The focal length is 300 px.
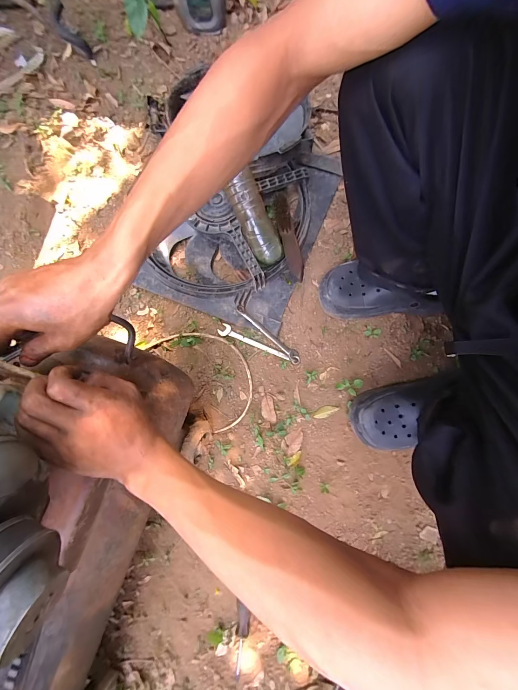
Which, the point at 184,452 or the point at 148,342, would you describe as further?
the point at 148,342

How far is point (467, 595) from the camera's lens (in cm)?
15.3

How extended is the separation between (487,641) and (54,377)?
30.8cm

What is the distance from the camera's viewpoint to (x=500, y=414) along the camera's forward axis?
10.91 inches

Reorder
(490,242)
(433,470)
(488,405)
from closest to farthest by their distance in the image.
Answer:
1. (433,470)
2. (488,405)
3. (490,242)

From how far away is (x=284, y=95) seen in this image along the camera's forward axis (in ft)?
0.846

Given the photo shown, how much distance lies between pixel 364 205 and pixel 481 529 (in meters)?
0.366

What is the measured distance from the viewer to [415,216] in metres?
0.345

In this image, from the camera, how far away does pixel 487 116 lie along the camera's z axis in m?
0.246

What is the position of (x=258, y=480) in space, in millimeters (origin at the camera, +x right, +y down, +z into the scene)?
(-1, 269, 589)

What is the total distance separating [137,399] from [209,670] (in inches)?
22.86

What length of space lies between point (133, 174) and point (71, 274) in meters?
0.657

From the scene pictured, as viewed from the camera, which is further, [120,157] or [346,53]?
[120,157]

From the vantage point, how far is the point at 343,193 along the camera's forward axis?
27.44 inches

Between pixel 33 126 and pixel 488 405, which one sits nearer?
pixel 488 405

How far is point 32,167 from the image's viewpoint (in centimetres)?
74.5

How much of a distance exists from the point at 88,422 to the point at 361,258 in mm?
482

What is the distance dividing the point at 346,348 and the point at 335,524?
34.4 centimetres

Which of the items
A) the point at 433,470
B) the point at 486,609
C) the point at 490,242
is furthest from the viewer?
the point at 490,242

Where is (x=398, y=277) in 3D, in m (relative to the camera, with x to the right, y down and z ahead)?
(0.244, -0.118, 0.518)

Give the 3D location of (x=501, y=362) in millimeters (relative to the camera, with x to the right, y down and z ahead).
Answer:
(258, 19, 317)

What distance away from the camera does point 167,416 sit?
40.6 centimetres

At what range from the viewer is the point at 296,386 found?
625 mm
